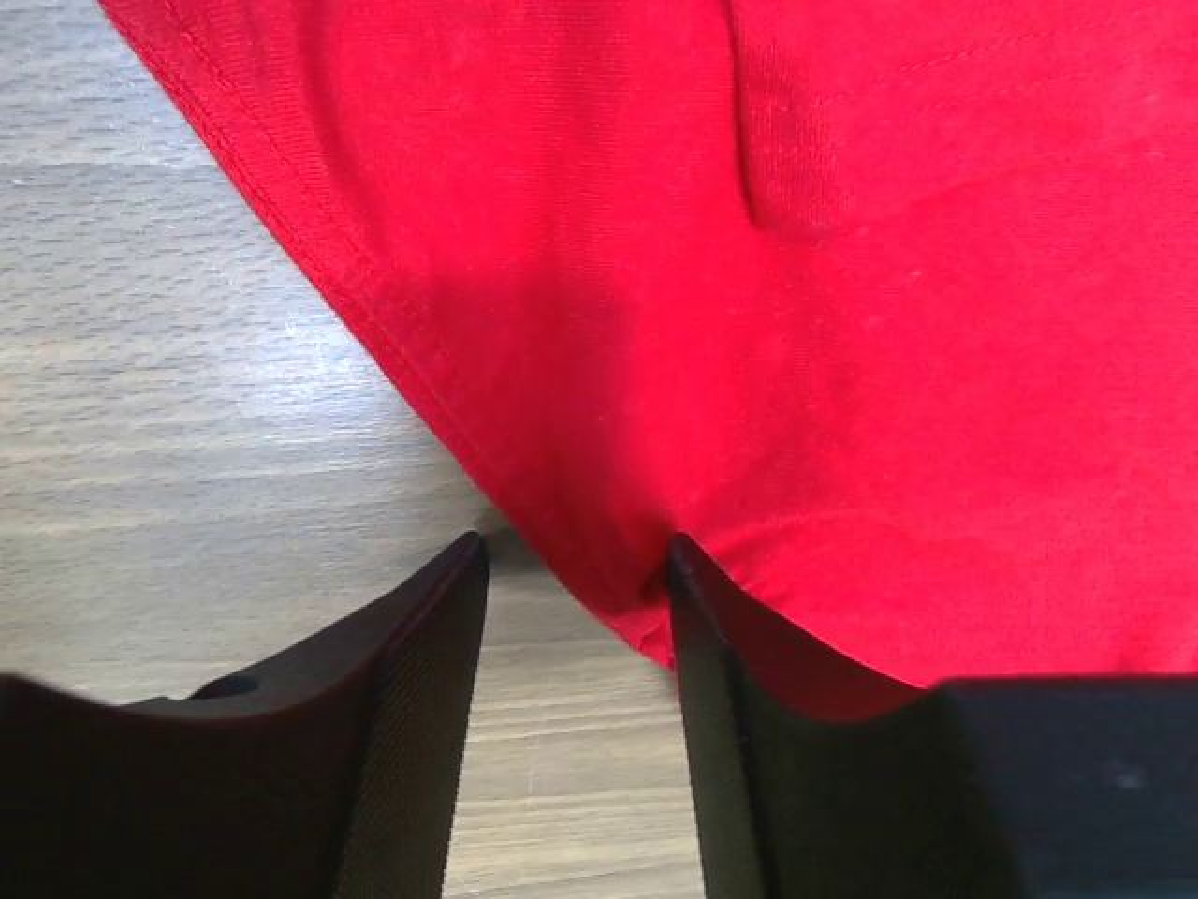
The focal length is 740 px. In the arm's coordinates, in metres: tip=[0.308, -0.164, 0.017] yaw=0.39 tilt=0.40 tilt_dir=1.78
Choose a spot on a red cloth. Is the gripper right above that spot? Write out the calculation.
Red cloth: pixel (809, 285)
Spot straight below the gripper: (572, 550)
Error right in the picture ≈ 0.042 m
Error up in the picture ≈ 0.053 m
Picture right, in the arm's axes = (cos(yaw), sin(yaw)) = (cos(0.39), sin(0.39)) = (0.925, 0.380)
Picture up, in the arm's axes = (-sin(yaw), cos(yaw)) = (-0.380, 0.925)
Move = error right × picture right + error up × picture up = 0.042 × (0.925, 0.380) + 0.053 × (-0.380, 0.925) = (0.019, 0.065) m
Goal = tip + move = (0.308, -0.164) + (0.019, 0.065) = (0.327, -0.099) m
Distance to move = √(0.019² + 0.065²) = 0.068 m
Lined up (within 0.02 m)? 0.068 ≥ 0.02, so no
